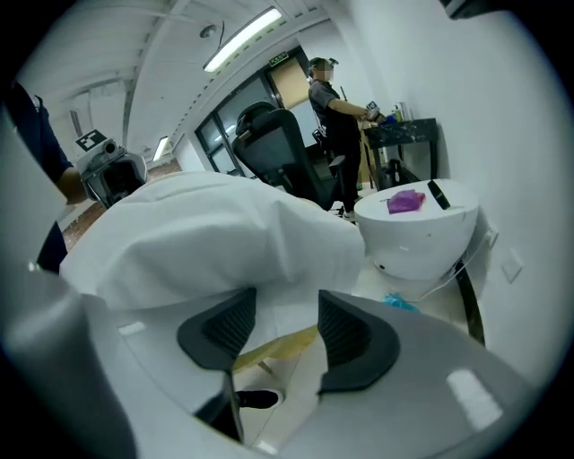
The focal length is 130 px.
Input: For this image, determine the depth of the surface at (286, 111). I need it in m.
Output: 0.497
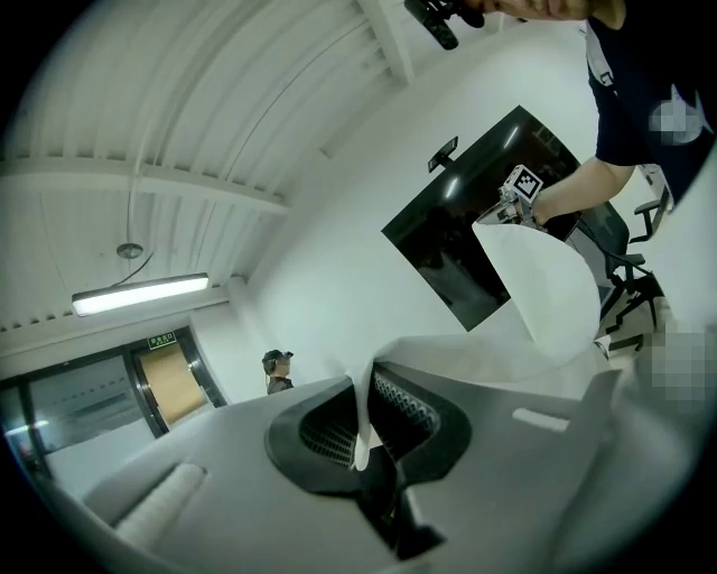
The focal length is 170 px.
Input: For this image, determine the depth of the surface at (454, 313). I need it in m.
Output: 0.798
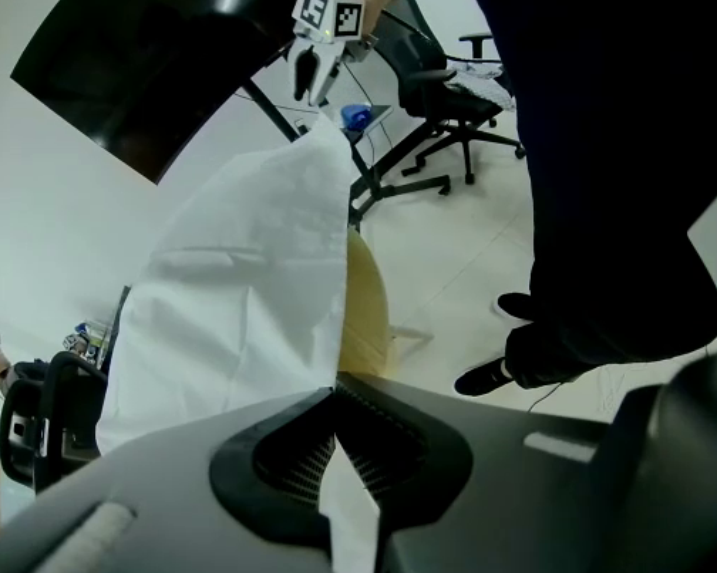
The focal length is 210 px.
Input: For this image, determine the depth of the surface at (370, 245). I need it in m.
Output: 1.253
